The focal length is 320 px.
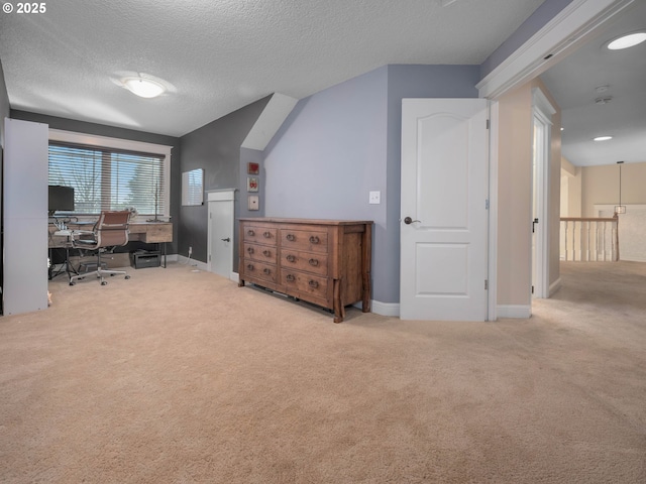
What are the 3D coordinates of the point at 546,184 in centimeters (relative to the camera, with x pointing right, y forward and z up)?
(267, 381, 69)

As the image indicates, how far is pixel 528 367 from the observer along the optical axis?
2.05 metres

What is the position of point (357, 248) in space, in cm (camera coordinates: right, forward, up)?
(34, 314, -6)

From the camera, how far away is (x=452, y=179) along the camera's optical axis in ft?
9.63

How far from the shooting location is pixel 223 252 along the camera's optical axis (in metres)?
4.97

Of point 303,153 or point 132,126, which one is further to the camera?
point 132,126

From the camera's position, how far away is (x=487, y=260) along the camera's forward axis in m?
2.95

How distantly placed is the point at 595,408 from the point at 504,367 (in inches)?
19.3

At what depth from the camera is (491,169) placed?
2.91 meters

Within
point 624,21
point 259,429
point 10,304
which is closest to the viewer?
point 259,429

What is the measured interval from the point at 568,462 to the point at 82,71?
4.93 m

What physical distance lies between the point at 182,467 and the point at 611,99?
576cm

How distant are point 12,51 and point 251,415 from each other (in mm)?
3949

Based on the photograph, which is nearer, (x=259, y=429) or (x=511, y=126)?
(x=259, y=429)

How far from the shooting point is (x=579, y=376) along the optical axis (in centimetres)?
194

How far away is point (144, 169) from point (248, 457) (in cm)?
608

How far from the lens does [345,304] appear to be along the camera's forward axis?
303 centimetres

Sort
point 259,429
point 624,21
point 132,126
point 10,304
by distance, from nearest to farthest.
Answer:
point 259,429 → point 624,21 → point 10,304 → point 132,126

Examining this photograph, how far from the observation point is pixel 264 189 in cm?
470

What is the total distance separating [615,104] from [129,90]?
20.5ft

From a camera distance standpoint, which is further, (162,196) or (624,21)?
(162,196)

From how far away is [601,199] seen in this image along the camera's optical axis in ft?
28.4

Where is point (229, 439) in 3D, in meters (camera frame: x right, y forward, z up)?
(-0.40, 1.36, -0.84)
